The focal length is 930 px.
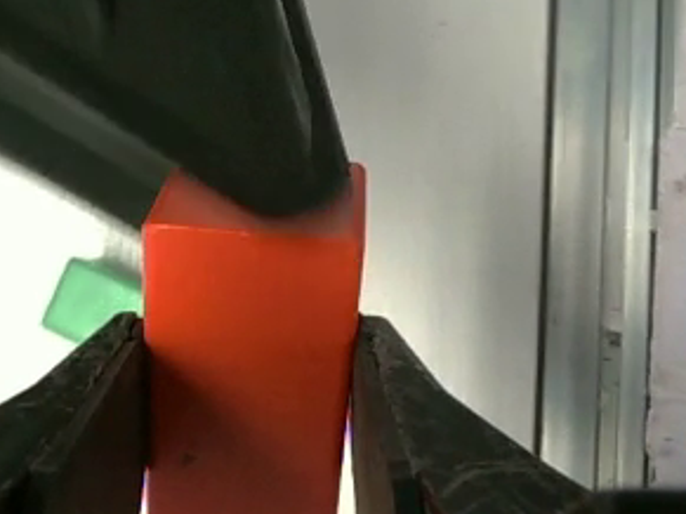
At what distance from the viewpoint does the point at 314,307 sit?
126 mm

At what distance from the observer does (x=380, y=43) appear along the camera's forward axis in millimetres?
374

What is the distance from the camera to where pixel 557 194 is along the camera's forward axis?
0.368 meters

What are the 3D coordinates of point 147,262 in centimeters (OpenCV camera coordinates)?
(-2.6, 0.1, 12.3)

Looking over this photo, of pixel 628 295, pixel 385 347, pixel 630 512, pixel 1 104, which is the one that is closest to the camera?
pixel 630 512

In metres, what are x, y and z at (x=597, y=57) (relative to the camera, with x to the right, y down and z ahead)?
(0.100, -0.079, 0.370)

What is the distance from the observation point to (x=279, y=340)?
128mm

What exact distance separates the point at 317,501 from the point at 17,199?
0.278 metres

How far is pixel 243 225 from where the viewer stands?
12.1 centimetres

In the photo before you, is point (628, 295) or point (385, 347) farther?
point (628, 295)

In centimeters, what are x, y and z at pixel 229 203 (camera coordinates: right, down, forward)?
(-1.5, -0.7, 12.4)

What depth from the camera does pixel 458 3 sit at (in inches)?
14.66

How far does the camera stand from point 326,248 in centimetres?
12.2

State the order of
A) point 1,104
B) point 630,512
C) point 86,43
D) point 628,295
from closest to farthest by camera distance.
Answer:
point 630,512 → point 86,43 → point 1,104 → point 628,295

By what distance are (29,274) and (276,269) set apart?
0.282 metres

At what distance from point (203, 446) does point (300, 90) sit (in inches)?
2.26

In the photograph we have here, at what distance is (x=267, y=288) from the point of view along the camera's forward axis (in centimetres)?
12.4

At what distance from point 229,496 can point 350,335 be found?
0.112 feet

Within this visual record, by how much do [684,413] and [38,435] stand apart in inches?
12.27

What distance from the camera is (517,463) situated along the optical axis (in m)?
0.088

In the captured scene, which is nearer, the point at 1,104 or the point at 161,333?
the point at 161,333

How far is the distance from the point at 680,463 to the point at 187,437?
0.271m

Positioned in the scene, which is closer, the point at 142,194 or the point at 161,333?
the point at 161,333
